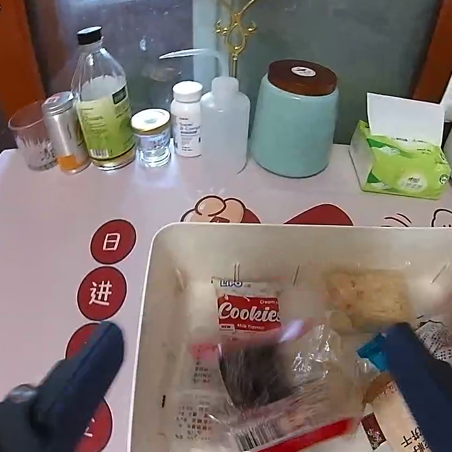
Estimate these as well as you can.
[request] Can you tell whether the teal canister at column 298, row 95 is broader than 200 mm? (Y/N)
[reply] N.
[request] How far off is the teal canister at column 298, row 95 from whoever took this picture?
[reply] 354 mm.
